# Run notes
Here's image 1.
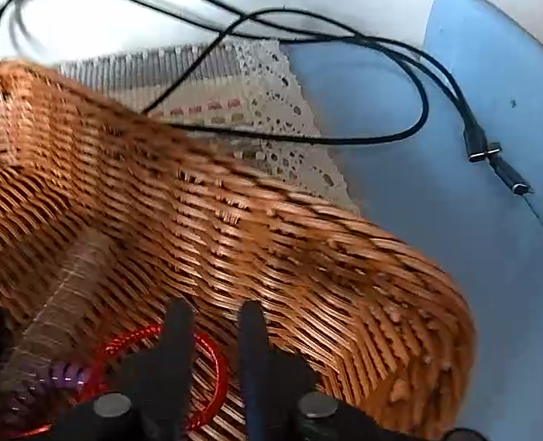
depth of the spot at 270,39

I'd estimate 14.7 inches.

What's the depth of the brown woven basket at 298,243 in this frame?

It's 6.7 inches away.

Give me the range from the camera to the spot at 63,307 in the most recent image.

The camera is 7.3 inches from the spot at 63,307 in the most recent image.

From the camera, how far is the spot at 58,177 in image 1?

About 9.7 inches from the camera.

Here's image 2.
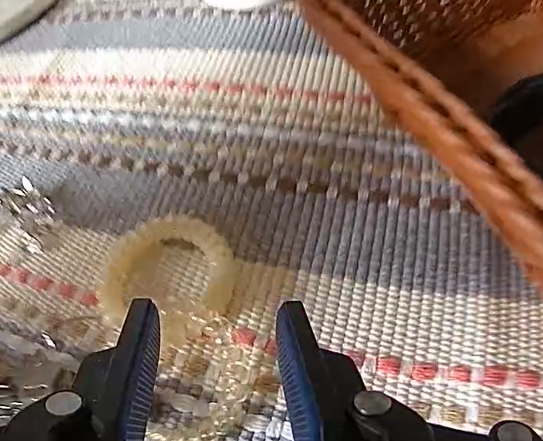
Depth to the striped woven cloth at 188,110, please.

9.2 inches or so.

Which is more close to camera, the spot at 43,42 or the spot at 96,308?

The spot at 96,308.

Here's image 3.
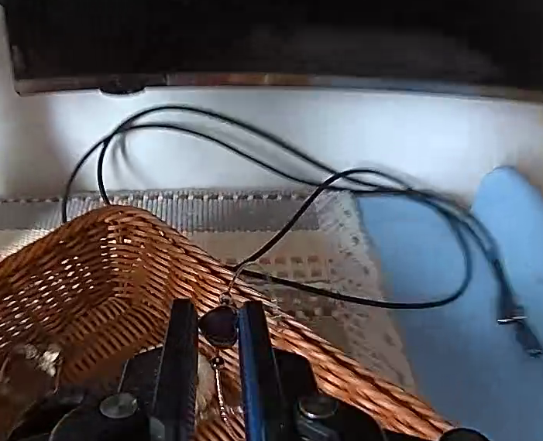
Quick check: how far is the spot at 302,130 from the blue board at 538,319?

Looks like 10.1 inches.

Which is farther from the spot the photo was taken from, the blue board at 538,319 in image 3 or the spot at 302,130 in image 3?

The spot at 302,130 in image 3.

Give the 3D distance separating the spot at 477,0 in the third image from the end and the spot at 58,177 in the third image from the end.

Roughly 11.9 inches in a straight line.

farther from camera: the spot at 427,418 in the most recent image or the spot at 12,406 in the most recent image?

The spot at 12,406 in the most recent image, by depth.

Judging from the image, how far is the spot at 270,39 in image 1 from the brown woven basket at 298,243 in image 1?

That's roughly 10.2 inches.

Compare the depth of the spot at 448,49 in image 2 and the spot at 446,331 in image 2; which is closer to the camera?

The spot at 446,331 in image 2 is the nearer one.

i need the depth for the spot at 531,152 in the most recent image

Around 17.9 inches.

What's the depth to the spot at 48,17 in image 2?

Approximately 12.3 inches.

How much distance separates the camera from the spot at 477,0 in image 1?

Close to 11.4 inches.

